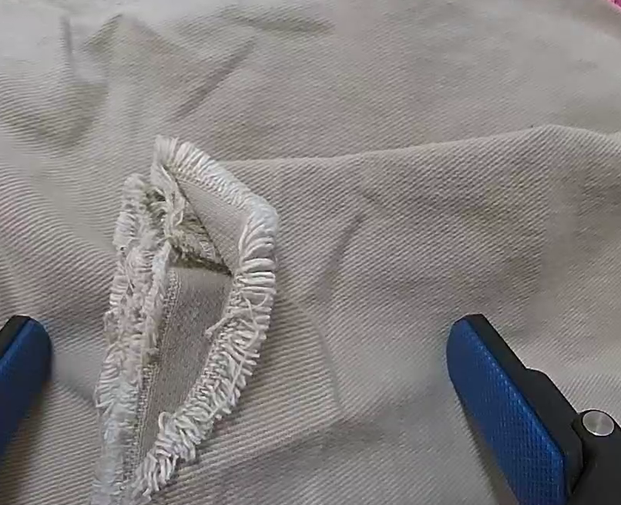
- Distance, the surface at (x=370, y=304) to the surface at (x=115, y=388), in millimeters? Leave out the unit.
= 52
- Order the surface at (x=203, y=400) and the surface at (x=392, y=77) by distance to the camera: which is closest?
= surface at (x=203, y=400)
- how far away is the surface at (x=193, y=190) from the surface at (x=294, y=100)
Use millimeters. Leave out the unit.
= 36
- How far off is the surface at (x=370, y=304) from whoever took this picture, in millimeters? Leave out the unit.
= 95
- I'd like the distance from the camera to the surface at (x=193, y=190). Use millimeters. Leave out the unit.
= 93
